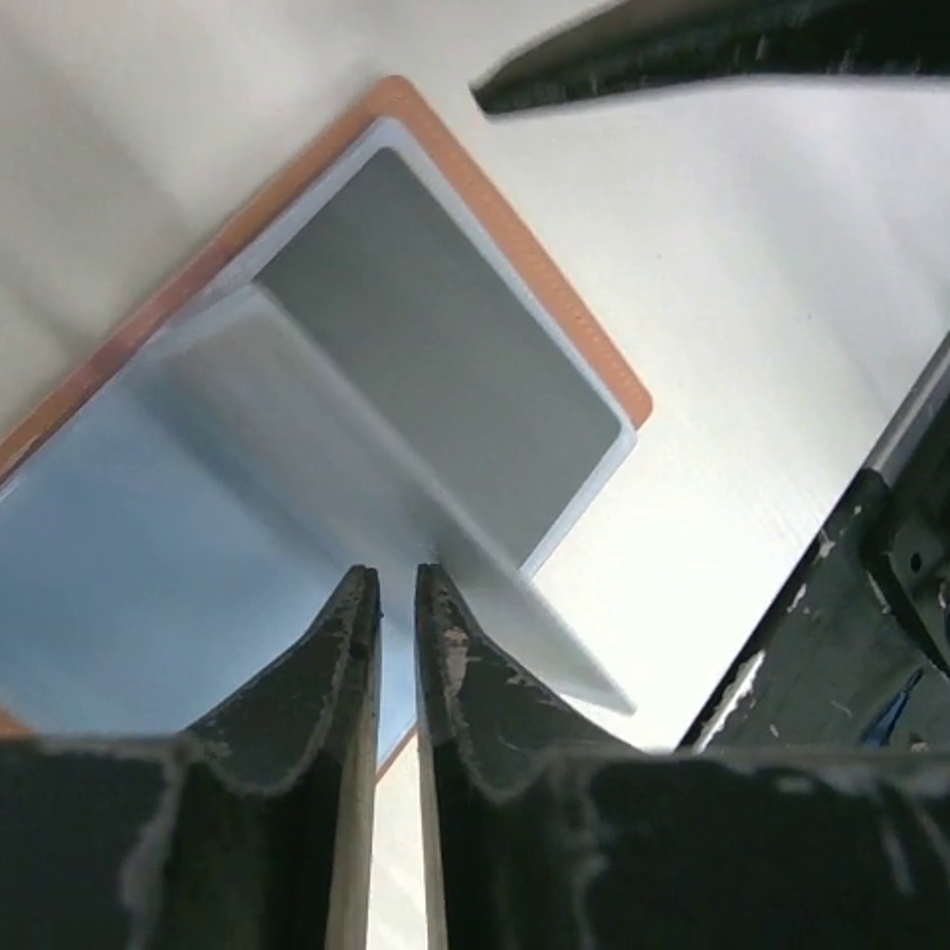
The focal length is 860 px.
How should I move, left or right, to get my gripper in line with the card holder at <50, 584>?
=> left
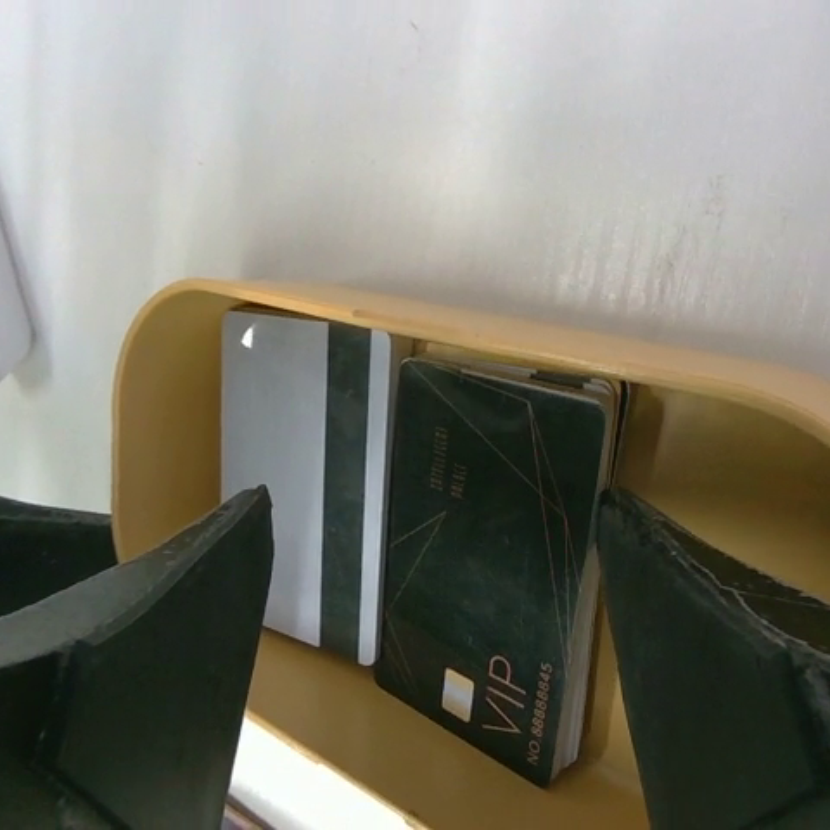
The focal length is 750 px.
How should I move, left or right, to get my gripper in line with the black card at <488, 554>?
=> right
